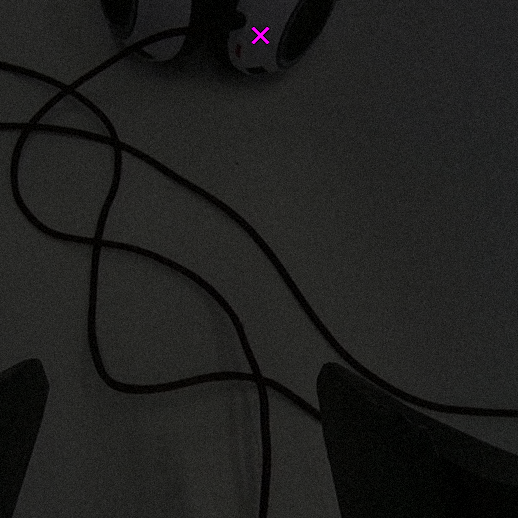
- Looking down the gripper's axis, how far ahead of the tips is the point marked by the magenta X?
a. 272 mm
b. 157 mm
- a
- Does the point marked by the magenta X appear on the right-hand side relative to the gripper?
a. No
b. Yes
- b
